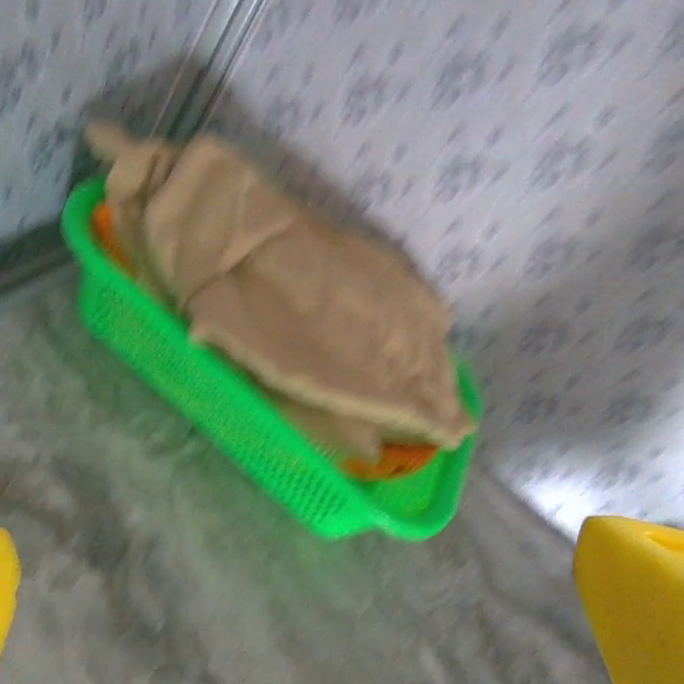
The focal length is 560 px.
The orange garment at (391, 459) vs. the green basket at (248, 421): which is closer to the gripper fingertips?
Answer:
The green basket.
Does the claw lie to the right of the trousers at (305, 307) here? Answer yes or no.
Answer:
No.
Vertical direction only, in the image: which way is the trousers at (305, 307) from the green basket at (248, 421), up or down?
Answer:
Up.
